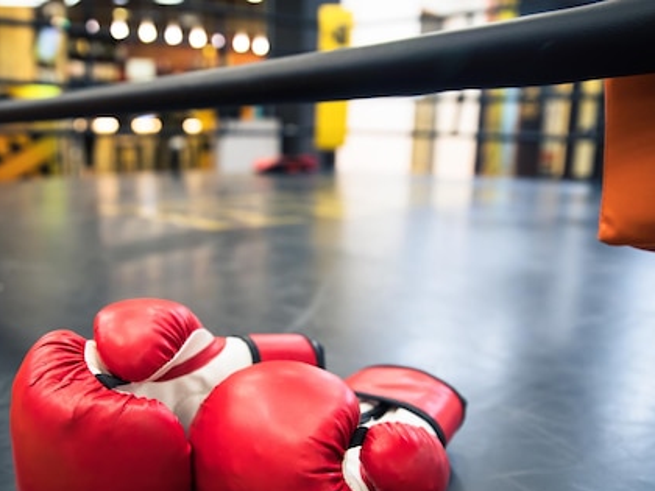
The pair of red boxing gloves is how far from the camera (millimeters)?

605

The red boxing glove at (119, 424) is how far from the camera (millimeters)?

566

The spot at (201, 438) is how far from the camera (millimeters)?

619

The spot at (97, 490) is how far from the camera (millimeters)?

577

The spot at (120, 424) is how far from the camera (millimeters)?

566

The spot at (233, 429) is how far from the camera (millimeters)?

603

